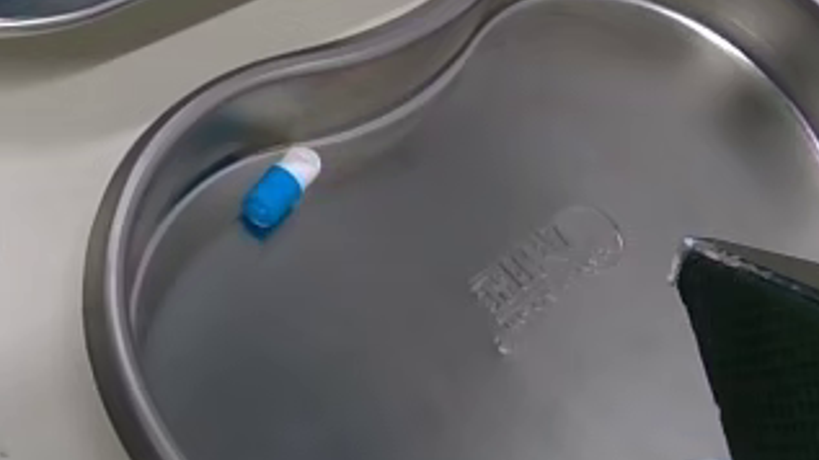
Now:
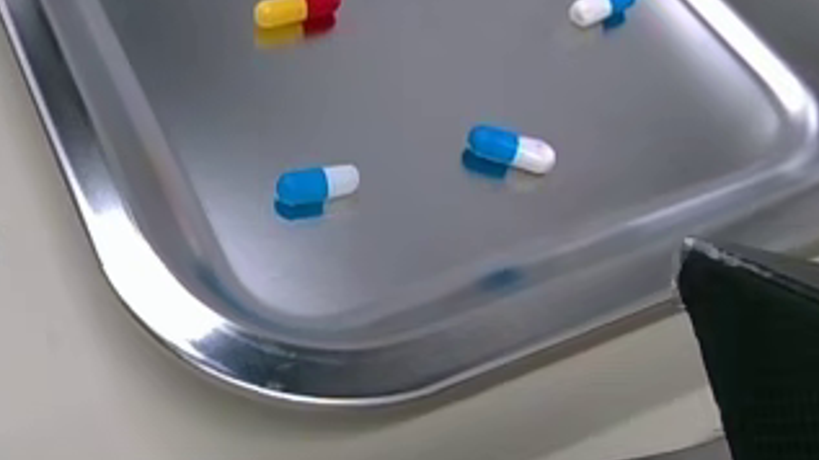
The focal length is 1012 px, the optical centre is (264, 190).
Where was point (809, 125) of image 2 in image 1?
out of view
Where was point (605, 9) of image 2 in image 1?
out of view
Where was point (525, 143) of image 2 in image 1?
out of view
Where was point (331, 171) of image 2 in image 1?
out of view
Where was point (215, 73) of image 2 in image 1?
out of view
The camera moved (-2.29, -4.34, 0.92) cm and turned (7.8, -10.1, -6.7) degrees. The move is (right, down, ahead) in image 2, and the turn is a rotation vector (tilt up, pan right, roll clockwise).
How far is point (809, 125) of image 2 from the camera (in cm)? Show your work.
In image 1: out of view, so can't triangulate
Depth by eye ≈ 24.9 cm
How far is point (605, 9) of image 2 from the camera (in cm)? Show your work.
In image 1: out of view, so can't triangulate
Depth by eye ≈ 26.5 cm
